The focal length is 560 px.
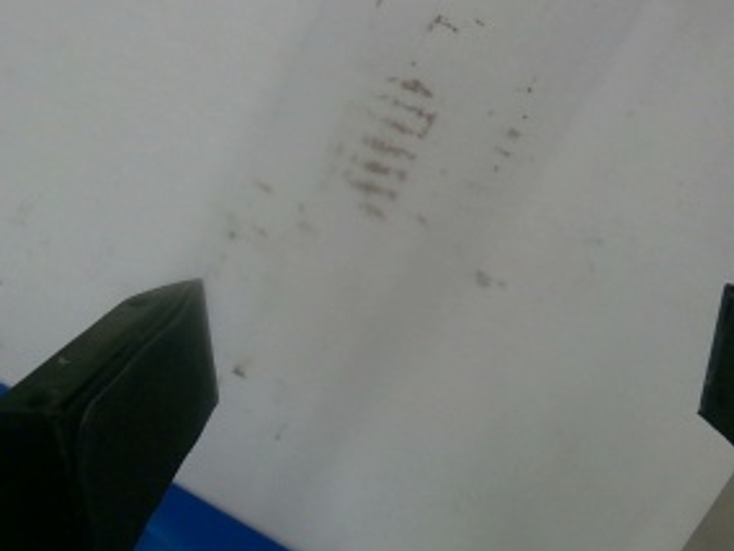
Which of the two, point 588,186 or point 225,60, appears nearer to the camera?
point 588,186

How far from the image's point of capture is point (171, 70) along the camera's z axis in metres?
0.31

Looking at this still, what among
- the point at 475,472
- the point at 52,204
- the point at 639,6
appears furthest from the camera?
the point at 52,204

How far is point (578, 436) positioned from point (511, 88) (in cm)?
18.3

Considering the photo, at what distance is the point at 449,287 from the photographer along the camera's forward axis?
0.29 metres

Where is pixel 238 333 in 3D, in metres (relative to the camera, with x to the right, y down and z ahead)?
(-0.071, 0.032, 0.315)

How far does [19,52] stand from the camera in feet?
1.06

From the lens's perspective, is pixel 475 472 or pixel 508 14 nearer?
pixel 508 14

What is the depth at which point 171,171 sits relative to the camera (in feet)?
1.03

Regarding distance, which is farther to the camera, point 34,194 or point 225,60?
point 34,194

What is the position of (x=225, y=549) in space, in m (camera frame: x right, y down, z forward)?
(-0.076, 0.147, 0.301)

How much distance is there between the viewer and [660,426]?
280 millimetres

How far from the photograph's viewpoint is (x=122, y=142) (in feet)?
1.04

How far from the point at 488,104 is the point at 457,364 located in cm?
13.5

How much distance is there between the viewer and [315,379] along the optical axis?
30.9cm

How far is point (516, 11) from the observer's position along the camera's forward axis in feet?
0.90

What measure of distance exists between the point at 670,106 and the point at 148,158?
273mm

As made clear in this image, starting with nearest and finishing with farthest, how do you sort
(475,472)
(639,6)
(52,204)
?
(639,6) → (475,472) → (52,204)

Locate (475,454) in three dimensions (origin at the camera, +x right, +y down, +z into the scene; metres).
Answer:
(0.059, 0.097, 0.298)

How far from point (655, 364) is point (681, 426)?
36 mm

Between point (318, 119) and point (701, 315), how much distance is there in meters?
0.22

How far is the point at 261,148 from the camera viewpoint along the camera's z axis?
30.3 centimetres

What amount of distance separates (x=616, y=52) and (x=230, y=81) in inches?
7.77
